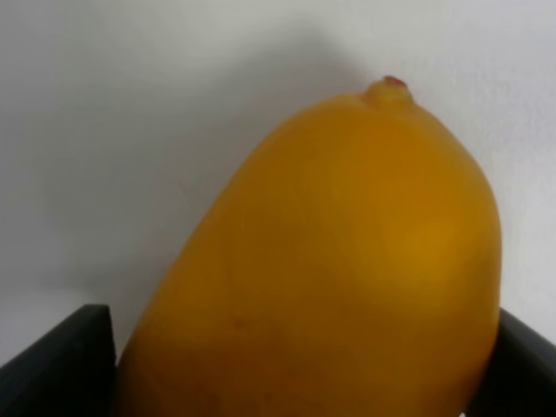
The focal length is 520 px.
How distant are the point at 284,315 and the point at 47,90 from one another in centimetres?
9.0

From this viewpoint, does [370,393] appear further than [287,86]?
No

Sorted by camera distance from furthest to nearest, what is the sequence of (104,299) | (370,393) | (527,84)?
(104,299), (527,84), (370,393)

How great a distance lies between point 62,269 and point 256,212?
0.082m

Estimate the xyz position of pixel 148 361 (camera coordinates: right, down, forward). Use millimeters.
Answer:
(-23, 26, 93)

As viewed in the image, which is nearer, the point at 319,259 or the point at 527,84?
the point at 319,259

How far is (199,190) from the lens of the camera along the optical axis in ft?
0.451

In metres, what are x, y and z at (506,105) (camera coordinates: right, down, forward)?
(0.055, -0.025, 0.126)

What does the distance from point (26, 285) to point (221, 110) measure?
75 millimetres

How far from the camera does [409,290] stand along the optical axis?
0.084 meters

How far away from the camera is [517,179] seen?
13.1cm

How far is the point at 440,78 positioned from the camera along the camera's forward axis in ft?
0.413

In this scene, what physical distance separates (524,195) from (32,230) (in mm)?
129

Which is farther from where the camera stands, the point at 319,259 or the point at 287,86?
the point at 287,86

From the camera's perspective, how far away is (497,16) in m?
0.122

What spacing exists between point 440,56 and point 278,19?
0.129 ft

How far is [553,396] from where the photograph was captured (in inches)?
3.34

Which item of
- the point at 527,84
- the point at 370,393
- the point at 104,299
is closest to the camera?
the point at 370,393

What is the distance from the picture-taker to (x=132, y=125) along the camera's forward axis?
134 mm

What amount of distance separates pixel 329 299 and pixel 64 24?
0.096 metres

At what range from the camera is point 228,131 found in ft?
0.436

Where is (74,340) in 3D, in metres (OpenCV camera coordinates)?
(-0.036, 0.023, 0.093)

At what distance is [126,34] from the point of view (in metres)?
0.129
